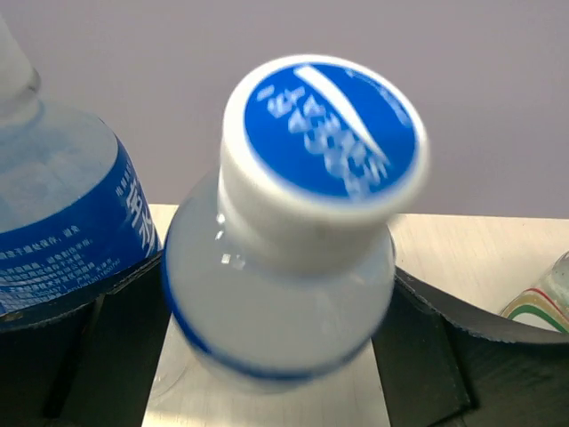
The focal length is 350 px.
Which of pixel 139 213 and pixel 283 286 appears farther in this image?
pixel 139 213

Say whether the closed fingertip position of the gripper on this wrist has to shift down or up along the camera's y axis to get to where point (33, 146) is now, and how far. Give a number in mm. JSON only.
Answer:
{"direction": "up", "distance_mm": 35}

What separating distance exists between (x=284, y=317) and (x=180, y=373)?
161 millimetres

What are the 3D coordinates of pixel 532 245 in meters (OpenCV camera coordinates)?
(0.226, 0.026, 0.311)

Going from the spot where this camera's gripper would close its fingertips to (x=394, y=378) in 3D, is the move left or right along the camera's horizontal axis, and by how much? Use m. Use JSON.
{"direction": "right", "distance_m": 0.040}

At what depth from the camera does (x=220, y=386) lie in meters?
0.216

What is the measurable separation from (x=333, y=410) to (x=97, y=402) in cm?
16.6

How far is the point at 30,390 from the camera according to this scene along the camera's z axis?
64 millimetres

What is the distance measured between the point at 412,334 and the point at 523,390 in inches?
1.48

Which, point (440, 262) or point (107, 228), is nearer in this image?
point (107, 228)

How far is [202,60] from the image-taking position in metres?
0.250

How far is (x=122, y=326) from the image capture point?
0.098 meters

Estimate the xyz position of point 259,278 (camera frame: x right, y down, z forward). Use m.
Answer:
(-0.006, 0.016, 0.090)

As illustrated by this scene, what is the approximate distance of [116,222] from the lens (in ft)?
0.353

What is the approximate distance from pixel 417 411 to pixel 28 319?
0.305ft

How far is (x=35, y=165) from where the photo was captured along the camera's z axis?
0.087 m

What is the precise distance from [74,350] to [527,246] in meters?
0.353

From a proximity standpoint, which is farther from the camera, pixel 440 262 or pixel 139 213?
pixel 440 262

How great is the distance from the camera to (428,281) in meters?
0.277

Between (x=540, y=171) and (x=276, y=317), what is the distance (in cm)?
33.0

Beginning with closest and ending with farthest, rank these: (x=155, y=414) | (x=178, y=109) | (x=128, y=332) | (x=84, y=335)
(x=84, y=335)
(x=128, y=332)
(x=155, y=414)
(x=178, y=109)

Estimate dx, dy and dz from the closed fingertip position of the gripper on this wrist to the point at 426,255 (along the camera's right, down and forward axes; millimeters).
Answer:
(127, 16, 145)

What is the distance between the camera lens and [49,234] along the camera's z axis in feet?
0.299

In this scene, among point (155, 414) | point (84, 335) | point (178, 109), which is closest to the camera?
point (84, 335)

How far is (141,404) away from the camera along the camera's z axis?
11.2 cm

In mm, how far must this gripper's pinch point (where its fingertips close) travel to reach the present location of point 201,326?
57

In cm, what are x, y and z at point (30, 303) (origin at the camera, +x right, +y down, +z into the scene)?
(-7.5, 2.6, 10.3)
